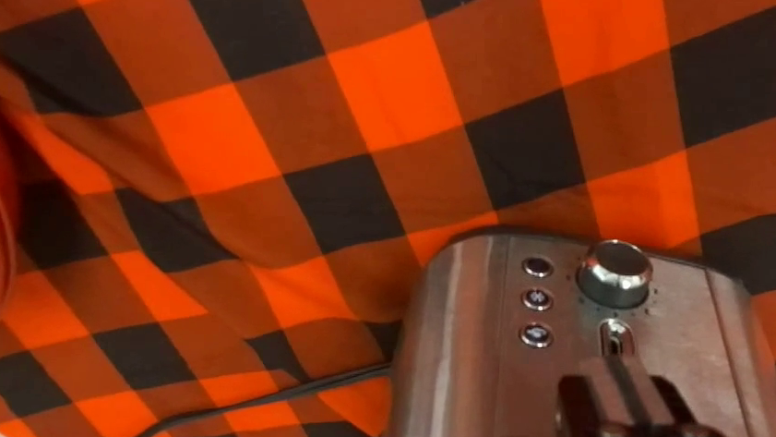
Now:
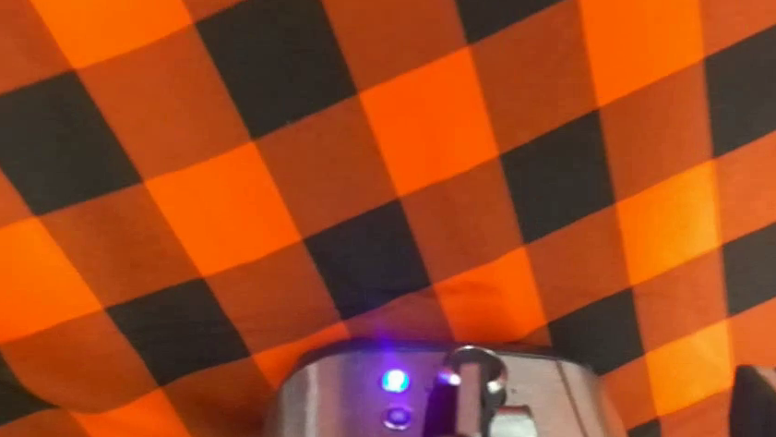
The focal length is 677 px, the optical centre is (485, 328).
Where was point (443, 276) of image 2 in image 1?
[597, 175]
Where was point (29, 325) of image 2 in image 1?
[221, 183]
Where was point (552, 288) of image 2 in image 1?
[710, 198]
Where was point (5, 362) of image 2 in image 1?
[200, 213]
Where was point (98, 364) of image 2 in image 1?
[273, 226]
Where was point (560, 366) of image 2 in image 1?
[709, 275]
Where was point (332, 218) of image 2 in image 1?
[494, 104]
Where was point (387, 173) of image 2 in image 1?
[553, 61]
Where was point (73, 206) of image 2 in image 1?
[265, 74]
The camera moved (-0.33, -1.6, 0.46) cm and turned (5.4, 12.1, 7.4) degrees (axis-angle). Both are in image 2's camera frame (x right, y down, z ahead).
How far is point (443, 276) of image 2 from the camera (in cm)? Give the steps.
In image 1: (597, 175)
Lens distortion: small
Without the rotation = (597, 175) rotated by (-5.4, -12.1, -7.4) degrees = (437, 238)
Shift in y = 238 - 276 = -38 px
Pixels from centre = 238 - 328 = -90 px
Depth = (focal length * move down - pixels from centre * move ahead) / shift = (677 * (-1.6) - (-90) * 0.46) / (-38) = (-1083.2 - (-41.4)) / (-38) = -1041.8 / (-38) = 27.4 cm
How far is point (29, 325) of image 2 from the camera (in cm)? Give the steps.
In image 1: (221, 183)
Lens distortion: small
Without the rotation = (221, 183) rotated by (-5.4, -12.1, -7.4) degrees = (29, 284)
Shift in y = 284 - 325 = -41 px
Pixels from centre = 284 - 328 = -44 px
Depth = (focal length * move down - pixels from centre * move ahead) / shift = (677 * (-1.6) - (-44) * 0.46) / (-41) = (-1083.2 - (-20.24)) / (-41) = -1062.96 / (-41) = 25.9 cm
